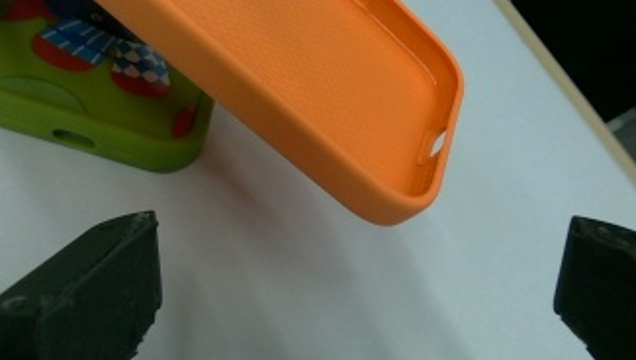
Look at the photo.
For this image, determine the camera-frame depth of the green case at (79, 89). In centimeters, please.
13.3cm.
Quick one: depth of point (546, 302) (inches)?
8.2in.
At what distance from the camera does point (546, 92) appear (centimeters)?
32.8cm.
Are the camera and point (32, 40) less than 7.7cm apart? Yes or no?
No.
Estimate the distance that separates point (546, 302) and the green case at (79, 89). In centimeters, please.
22.1cm.
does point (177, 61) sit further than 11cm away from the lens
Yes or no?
No.
